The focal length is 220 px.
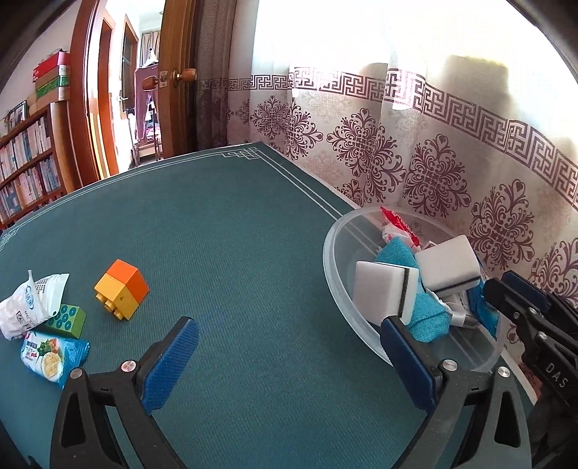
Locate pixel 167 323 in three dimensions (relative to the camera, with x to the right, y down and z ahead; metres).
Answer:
(-0.103, 0.058, 0.159)

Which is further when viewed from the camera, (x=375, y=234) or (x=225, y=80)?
(x=225, y=80)

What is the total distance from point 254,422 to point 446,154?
38.7 cm

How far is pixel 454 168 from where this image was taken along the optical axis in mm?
245

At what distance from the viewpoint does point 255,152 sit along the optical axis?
1.472ft

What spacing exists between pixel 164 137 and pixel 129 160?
8.641 ft

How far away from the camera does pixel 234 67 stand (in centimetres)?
57.6

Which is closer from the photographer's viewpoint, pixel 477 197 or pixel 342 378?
pixel 342 378

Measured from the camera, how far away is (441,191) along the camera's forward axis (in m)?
0.279

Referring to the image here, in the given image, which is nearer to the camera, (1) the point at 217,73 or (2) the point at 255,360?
(2) the point at 255,360

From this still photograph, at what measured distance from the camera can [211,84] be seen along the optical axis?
68.0 centimetres

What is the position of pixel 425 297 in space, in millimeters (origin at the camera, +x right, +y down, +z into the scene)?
(108, 35, 153)

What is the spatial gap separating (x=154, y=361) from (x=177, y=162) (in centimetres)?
43.7

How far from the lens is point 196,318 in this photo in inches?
6.59

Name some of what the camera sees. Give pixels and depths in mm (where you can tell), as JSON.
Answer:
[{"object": "green block", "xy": [67, 321]}, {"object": "green desk", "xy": [231, 231], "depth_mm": 251}, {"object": "orange block", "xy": [122, 288], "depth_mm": 140}]

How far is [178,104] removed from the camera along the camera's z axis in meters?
0.571

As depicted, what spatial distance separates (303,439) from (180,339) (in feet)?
0.341

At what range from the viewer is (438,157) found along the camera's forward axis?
260mm
